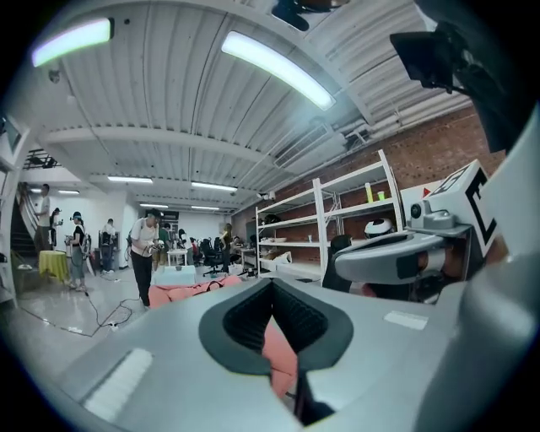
<question>Distance of the point at column 373, row 150 relative to the point at column 312, row 130? [m]</question>
<answer>1.10</answer>
<question>Camera distance of the point at column 257, row 132? [m]</question>
<answer>2.02</answer>
<question>What distance separates the point at column 309, row 185 from the camera? [m]</question>
<answer>2.86</answer>
<question>Can you tell how far the point at column 285, row 182 is from the camera? [m]</question>
<answer>3.42</answer>
<question>What's farther from the viewpoint: the point at column 373, row 150 or the point at column 381, row 166?</question>
<answer>point at column 373, row 150</answer>
<question>Figure out whether the point at column 278, row 170 or the point at column 312, row 130 is nearer the camera.</question>
<answer>point at column 312, row 130</answer>
